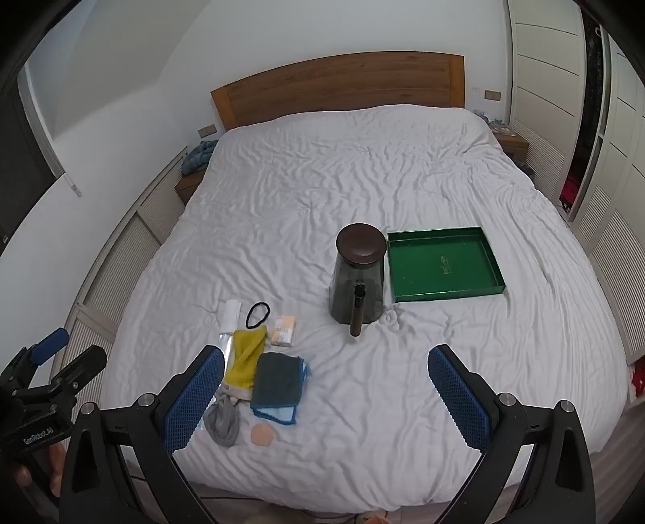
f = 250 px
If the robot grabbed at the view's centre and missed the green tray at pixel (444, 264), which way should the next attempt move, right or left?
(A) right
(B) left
A
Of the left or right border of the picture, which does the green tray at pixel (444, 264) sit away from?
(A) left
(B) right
A
